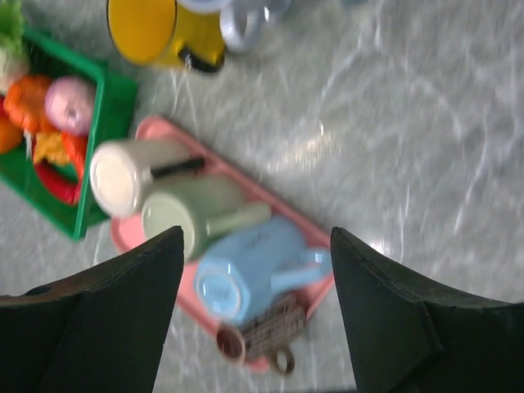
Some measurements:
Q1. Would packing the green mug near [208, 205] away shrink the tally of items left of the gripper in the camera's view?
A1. yes

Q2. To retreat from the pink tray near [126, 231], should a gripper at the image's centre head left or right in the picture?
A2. right

